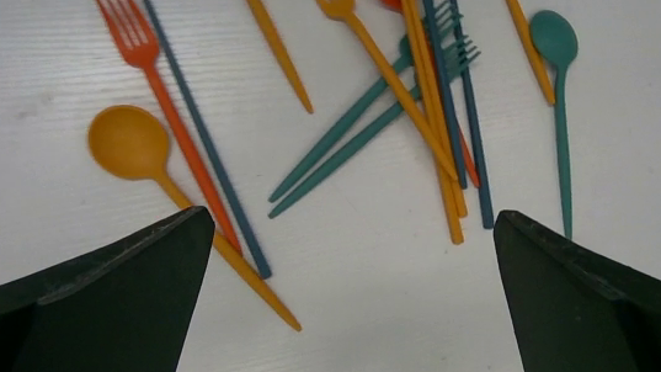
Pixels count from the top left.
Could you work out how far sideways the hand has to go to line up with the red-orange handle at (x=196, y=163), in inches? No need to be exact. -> left 4
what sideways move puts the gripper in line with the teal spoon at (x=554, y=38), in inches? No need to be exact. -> right 5
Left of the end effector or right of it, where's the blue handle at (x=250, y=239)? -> left
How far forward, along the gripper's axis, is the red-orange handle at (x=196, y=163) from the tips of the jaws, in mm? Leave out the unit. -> 103
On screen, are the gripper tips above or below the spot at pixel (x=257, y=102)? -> Below.
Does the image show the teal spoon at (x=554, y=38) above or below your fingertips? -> Above.
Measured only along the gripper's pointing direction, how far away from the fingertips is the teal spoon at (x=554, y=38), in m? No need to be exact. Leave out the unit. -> 0.21
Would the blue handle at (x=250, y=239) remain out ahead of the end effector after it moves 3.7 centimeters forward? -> Yep.
